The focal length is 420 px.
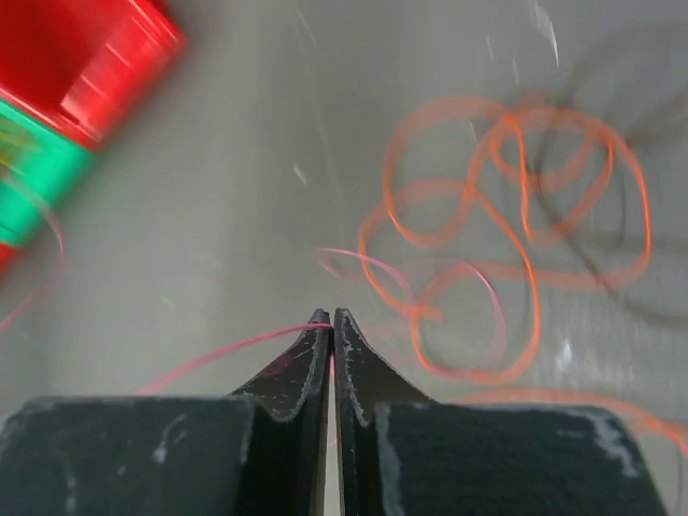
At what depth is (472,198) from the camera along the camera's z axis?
0.884 feet

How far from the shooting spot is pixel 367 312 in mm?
299

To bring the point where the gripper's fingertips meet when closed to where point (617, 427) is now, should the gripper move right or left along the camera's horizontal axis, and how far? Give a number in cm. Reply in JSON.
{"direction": "right", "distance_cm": 2.6}

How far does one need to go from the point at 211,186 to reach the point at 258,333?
0.394 ft

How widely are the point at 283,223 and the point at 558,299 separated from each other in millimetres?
192

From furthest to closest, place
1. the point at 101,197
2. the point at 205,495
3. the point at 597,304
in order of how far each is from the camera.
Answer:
1. the point at 101,197
2. the point at 597,304
3. the point at 205,495

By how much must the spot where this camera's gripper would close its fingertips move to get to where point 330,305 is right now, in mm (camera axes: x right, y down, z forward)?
(-6, 12, 158)

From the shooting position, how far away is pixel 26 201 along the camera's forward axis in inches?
13.79

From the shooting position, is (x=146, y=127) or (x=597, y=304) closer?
(x=597, y=304)

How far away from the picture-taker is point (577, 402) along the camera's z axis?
0.263 m

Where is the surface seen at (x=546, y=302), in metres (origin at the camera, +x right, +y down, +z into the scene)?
(0.127, 0.026, 0.263)

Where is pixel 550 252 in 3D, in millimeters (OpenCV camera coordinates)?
(128, -6, 259)

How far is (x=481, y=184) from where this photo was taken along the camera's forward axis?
0.267m

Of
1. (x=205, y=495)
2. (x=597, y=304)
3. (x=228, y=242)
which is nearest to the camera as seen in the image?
(x=205, y=495)

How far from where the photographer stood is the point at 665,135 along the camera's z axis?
0.768ft

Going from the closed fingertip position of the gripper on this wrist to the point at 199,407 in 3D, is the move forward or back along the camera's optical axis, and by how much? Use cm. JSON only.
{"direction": "back", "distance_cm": 11.6}

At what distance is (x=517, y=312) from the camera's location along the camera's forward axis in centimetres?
26.9

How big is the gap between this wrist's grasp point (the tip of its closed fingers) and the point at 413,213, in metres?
0.151

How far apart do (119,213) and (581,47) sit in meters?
0.358

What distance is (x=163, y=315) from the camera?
35.4cm

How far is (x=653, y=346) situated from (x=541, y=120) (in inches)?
5.92

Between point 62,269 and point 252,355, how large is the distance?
205mm

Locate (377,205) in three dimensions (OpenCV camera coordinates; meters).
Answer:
(0.023, -0.038, 0.288)

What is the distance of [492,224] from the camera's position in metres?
0.267

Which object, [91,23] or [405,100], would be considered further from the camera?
[91,23]

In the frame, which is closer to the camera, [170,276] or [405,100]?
[405,100]

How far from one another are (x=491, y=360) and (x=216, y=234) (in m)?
0.222
